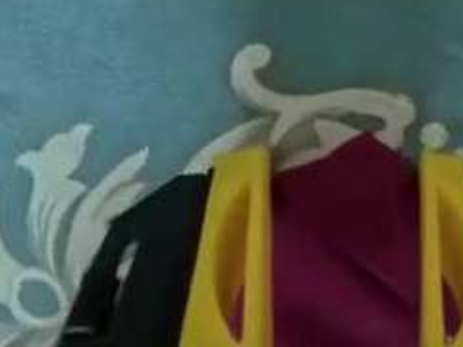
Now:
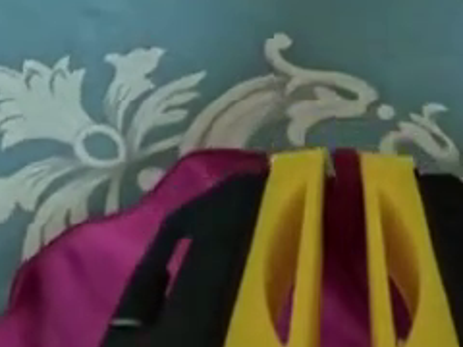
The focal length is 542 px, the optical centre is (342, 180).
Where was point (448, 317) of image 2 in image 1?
moved
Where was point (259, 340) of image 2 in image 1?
moved
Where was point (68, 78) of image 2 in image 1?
out of view
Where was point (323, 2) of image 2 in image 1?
out of view
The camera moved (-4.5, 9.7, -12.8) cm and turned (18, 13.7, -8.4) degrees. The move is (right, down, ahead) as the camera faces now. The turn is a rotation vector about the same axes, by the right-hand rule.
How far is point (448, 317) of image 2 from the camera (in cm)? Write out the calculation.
Match in image 1: it moved, so can't triangulate
Depth by eye: about 8.4 cm
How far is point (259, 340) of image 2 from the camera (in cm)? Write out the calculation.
Match in image 1: it moved, so can't triangulate
Depth by eye: about 8.1 cm
